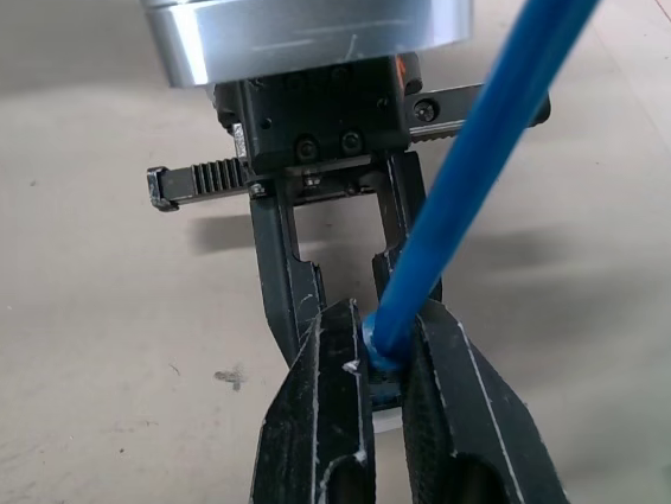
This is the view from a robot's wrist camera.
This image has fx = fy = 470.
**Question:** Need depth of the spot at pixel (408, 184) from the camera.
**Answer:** 12.5 centimetres from the camera.

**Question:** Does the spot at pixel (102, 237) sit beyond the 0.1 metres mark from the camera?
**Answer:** yes

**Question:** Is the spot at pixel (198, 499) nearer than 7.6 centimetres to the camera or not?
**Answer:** no

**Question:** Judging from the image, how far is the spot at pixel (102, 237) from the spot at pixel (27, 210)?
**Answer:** I get 2.9 centimetres.

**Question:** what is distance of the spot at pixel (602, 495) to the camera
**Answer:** That's 11.8 centimetres.

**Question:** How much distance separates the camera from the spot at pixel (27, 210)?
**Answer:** Close to 15.5 centimetres.

